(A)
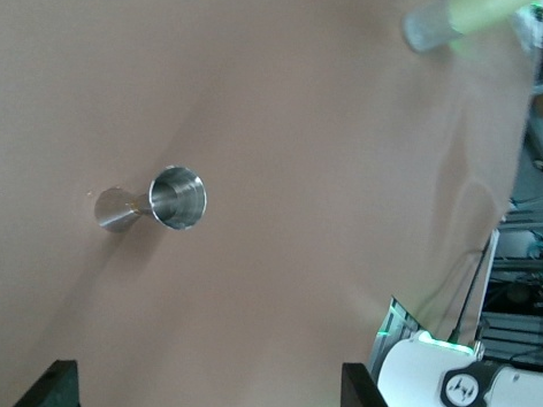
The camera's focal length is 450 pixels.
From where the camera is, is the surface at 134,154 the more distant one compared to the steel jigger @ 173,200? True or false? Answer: true
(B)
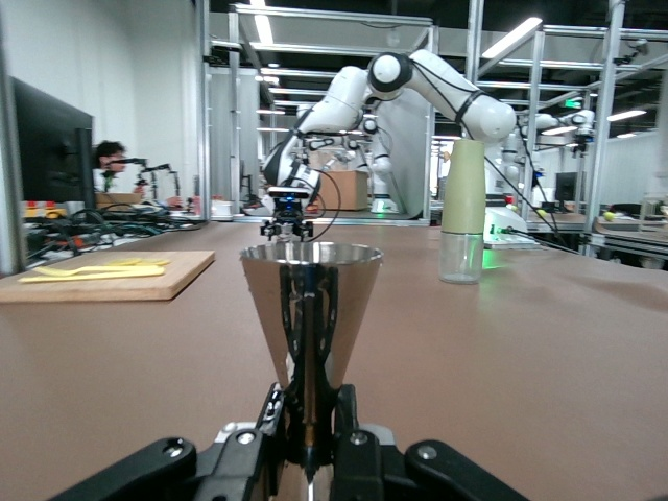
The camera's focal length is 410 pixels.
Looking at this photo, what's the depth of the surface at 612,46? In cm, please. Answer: 165.1 cm
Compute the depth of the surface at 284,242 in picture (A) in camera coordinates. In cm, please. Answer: 54.7 cm
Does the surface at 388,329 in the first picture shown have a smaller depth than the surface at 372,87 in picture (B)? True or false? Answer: true
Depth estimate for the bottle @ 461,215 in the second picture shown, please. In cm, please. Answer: 65.0 cm
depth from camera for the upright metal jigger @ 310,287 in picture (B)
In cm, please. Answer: 11.2 cm
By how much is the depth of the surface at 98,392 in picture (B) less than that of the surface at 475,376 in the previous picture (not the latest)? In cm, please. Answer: 27.4 cm
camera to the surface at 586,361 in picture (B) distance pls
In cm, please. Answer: 35.6 cm
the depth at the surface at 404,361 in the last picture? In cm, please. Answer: 34.8 cm
